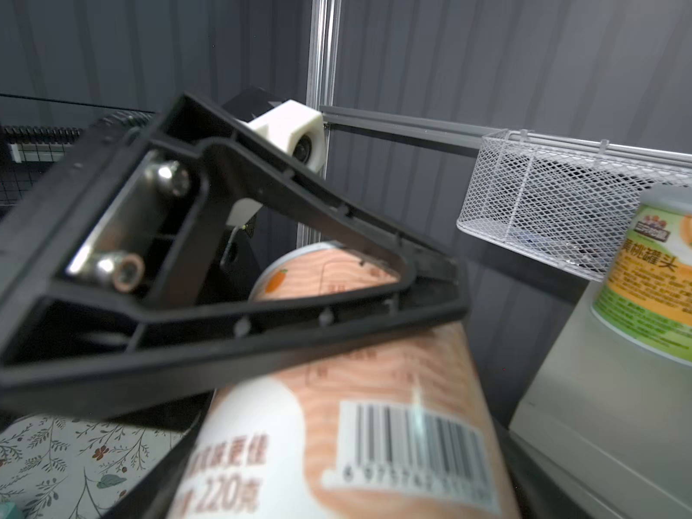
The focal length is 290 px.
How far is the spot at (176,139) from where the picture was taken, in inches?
2.8 in
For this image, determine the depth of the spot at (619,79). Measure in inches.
12.8 in
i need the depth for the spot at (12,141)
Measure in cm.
36.7 cm
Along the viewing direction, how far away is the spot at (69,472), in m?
0.399 m
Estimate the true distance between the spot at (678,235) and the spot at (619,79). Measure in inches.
10.7 in
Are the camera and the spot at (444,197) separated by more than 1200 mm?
no
